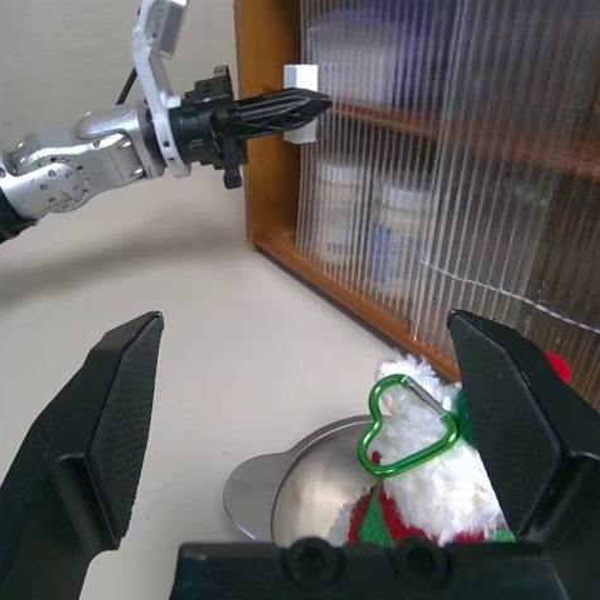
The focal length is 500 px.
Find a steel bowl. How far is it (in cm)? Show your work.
Position in the image: (288, 496)
Endpoints: (291, 449), (328, 532)
Size in the image = √((328 - 291)² + (532 - 449)²) = 91 px
Physical size ≈ 4.4 cm
Distance = focal length · physical size / size in the image = 500 · 4.4 / 91 = 24.2 cm
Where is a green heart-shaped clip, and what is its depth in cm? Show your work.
Position in the image: (381, 471)
Endpoints: (379, 381), (421, 464)
Size in the image = √((421 - 379)² + (464 - 381)²) = 93 px
Physical size ≈ 4.0 cm
Distance = focal length · physical size / size in the image = 500 · 4.0 / 93 = 21.5 cm
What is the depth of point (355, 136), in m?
0.34
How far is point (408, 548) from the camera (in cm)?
6.1
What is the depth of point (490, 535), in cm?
18.1
